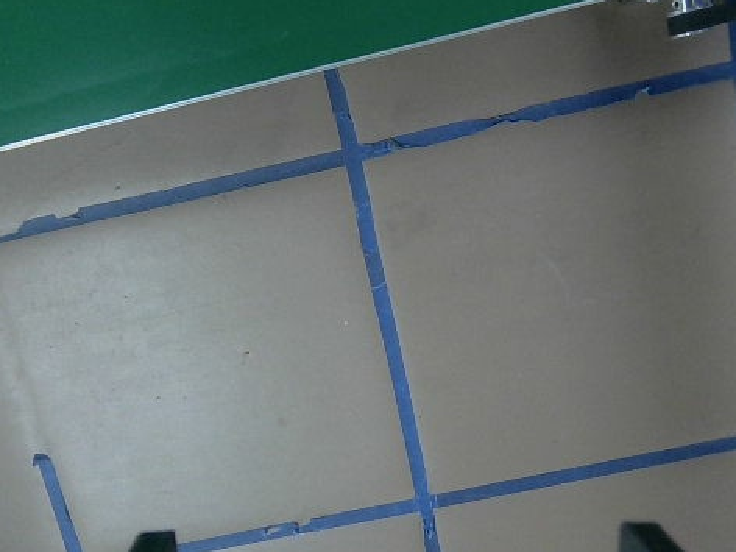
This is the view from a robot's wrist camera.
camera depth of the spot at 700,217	0.459 m
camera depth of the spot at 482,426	0.484 m
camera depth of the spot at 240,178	0.448 m
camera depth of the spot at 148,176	0.446 m
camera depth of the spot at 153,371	0.471 m
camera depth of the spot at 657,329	0.474 m
